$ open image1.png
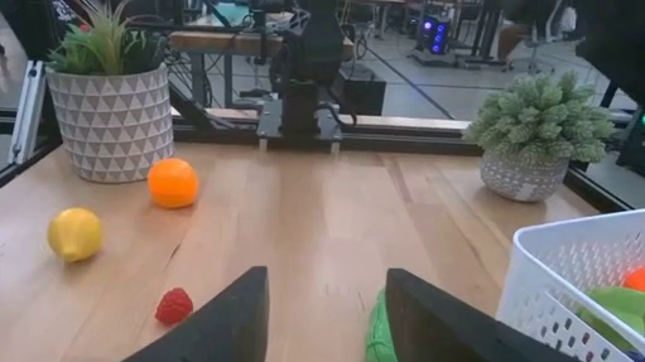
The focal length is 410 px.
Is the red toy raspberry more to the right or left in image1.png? left
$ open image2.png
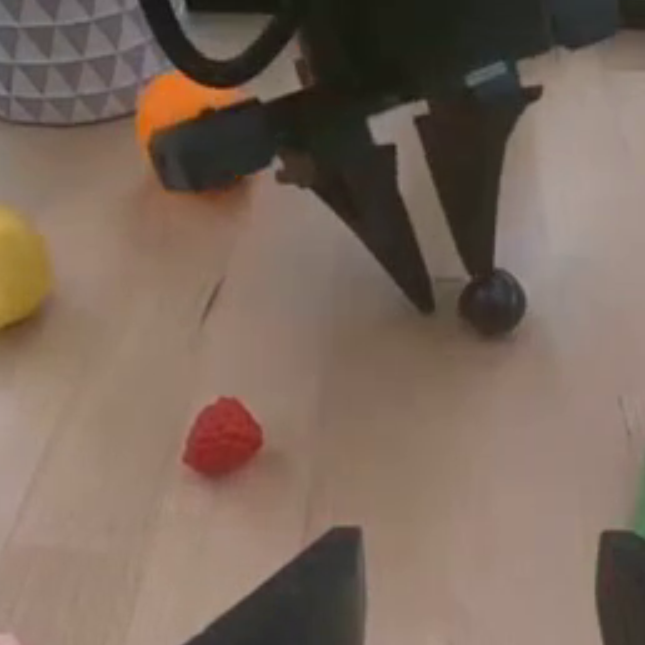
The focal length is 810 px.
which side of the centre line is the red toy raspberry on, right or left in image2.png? left
